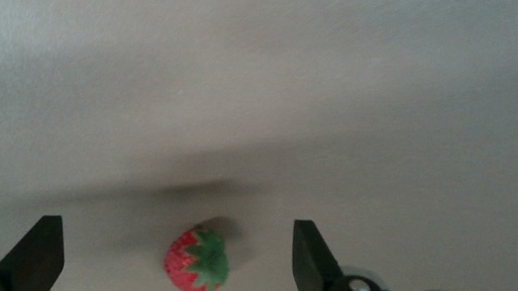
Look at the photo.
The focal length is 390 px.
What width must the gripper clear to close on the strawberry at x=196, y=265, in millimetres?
Around 31mm, I'd say.
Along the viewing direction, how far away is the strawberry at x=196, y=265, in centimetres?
It's about 19.3cm away.
